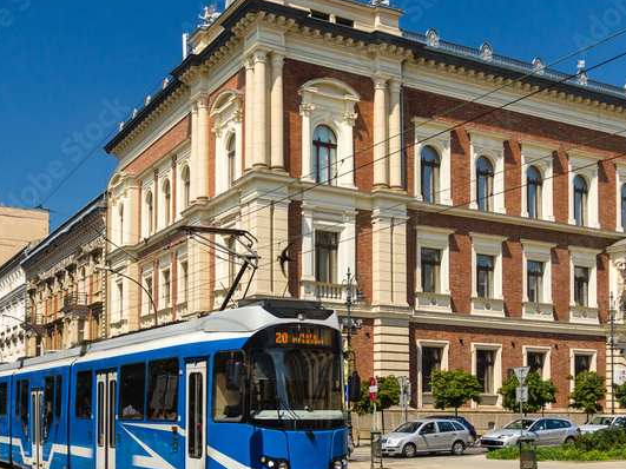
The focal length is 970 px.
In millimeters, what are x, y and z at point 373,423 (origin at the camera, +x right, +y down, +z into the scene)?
(2493, 7844, 40329)

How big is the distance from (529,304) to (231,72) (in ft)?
59.4

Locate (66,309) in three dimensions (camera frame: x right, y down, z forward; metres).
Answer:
(-16.05, 4.87, 63.42)

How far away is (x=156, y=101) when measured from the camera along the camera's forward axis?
1999 inches

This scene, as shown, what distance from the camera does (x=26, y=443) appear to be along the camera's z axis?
2454cm

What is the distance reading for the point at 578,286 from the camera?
49718 millimetres

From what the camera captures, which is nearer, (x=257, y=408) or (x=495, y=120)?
(x=257, y=408)

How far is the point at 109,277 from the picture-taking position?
57.3 meters

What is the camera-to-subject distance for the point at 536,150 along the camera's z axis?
4768 cm

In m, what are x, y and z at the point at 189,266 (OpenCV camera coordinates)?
(-5.80, 1.51, 45.57)

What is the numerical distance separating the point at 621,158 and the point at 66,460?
1499 inches

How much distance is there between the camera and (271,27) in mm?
40291

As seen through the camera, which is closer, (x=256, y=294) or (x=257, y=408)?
(x=257, y=408)

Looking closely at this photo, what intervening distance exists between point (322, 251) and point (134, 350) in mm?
24140

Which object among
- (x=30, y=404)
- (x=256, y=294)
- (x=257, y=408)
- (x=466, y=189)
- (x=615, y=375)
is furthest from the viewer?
(x=466, y=189)

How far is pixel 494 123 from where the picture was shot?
152 feet

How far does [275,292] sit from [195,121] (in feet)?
35.8

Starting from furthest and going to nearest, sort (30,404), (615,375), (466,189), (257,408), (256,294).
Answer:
(466,189) > (256,294) > (615,375) > (30,404) > (257,408)

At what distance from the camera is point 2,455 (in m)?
28.0

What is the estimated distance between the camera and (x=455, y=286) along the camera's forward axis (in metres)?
44.6

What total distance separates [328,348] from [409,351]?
28293mm

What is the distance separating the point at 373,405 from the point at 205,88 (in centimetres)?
1675
